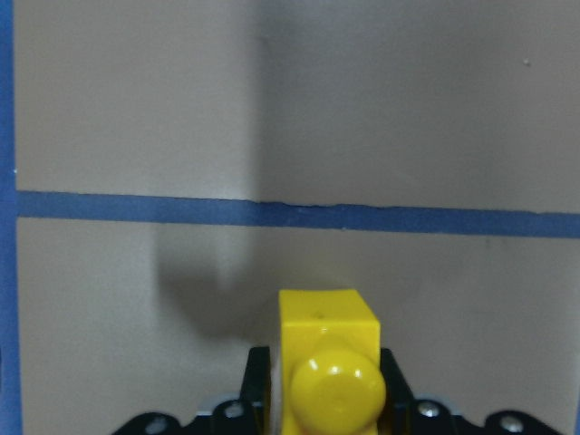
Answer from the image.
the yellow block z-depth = 13 centimeters
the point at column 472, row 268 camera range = 17 centimeters
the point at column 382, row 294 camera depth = 17 centimeters
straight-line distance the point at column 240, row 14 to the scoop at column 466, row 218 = no scoop visible
